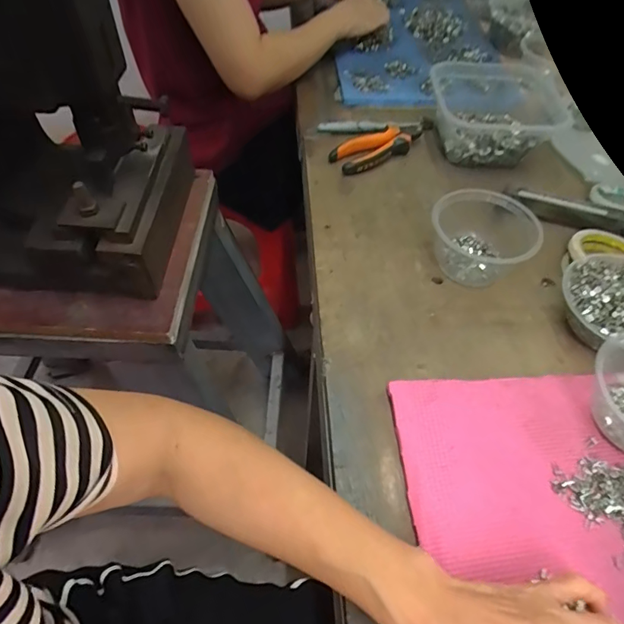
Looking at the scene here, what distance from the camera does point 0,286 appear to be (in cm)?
52.1

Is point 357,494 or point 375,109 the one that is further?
point 375,109

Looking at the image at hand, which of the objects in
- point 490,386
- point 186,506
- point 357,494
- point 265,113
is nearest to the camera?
point 186,506

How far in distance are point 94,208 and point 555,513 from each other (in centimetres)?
50.0

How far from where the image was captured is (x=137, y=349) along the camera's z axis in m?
0.525

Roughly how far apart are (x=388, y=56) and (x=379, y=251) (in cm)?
48.8

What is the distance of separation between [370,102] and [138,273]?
18.49 inches

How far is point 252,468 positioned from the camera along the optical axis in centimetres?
31.1

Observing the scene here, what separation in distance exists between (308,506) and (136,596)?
0.902ft

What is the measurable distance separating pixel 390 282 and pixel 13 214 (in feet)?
1.501

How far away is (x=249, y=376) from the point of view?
3.923 ft

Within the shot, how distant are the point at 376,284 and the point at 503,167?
295 mm

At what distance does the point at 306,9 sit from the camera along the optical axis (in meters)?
0.938

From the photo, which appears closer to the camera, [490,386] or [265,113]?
[490,386]

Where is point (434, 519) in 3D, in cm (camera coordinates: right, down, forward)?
(9.6, 16.3, 35.8)

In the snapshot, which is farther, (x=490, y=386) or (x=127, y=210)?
(x=127, y=210)

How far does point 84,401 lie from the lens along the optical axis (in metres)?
0.271

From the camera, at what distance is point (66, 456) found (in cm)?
24.1

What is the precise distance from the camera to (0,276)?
51.4 cm

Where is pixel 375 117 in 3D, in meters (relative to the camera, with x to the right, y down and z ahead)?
(0.099, -0.305, 0.715)

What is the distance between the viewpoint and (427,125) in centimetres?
69.8

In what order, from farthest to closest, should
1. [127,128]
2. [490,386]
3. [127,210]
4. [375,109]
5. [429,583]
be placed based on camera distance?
[375,109]
[127,128]
[127,210]
[490,386]
[429,583]

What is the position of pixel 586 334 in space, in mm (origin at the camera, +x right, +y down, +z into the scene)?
(273, 23, 452)
